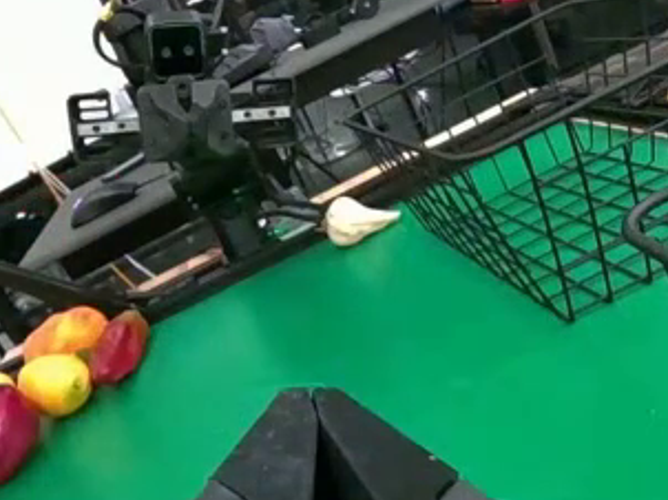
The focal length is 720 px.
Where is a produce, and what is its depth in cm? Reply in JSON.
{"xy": [54, 379], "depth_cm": 65.5}
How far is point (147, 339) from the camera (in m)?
0.759
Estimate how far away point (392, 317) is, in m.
0.545
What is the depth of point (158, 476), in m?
0.498
